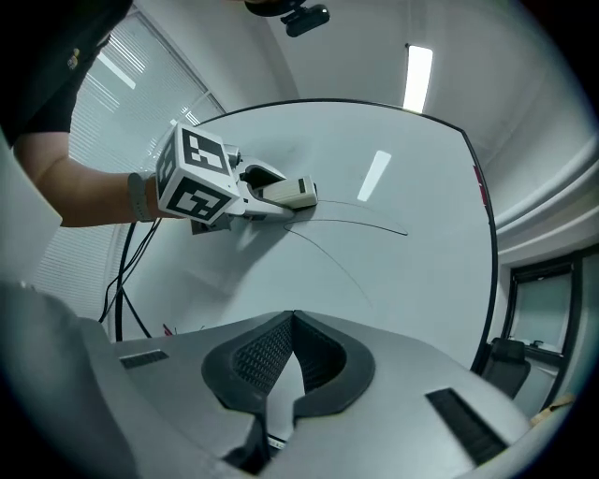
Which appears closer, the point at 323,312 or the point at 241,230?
the point at 323,312

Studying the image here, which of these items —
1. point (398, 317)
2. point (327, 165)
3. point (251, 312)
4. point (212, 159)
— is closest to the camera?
point (212, 159)

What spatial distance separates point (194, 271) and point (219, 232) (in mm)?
111

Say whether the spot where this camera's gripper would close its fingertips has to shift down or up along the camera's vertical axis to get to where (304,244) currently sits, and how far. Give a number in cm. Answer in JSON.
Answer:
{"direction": "up", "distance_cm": 4.3}

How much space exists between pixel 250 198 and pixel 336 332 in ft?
0.58

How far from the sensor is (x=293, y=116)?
347mm

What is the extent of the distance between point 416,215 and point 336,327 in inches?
9.76

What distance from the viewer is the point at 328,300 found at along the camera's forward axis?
0.673 ft

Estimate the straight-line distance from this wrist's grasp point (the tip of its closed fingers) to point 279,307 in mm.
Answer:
129

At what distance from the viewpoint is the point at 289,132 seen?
0.33 m

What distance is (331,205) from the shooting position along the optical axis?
0.25 metres

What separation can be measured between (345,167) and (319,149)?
0.265 feet

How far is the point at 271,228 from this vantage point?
10.15 inches

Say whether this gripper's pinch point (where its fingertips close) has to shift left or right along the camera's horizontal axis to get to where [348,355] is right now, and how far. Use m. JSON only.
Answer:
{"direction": "right", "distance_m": 0.029}

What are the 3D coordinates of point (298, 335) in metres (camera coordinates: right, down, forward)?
(0.000, 0.071, 0.092)

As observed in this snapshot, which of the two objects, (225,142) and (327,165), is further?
(225,142)

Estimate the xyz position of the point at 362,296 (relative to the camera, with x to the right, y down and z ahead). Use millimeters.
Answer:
(98, 88, 196)

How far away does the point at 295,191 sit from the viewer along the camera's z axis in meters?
0.22

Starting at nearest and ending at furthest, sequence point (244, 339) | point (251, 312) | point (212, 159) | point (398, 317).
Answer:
1. point (244, 339)
2. point (212, 159)
3. point (398, 317)
4. point (251, 312)

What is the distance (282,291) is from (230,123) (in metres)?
0.61

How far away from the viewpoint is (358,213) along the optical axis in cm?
23.1

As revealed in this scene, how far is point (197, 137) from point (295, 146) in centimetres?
25.6

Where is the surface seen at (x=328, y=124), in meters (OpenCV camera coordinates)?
(0.079, -0.298, 0.307)

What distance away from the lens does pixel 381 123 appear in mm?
279

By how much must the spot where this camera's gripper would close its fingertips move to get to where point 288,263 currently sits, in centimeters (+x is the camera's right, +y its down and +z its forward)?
(-1.0, -1.1, 12.8)

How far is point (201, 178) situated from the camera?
9.4 centimetres

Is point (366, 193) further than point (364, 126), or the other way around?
point (364, 126)
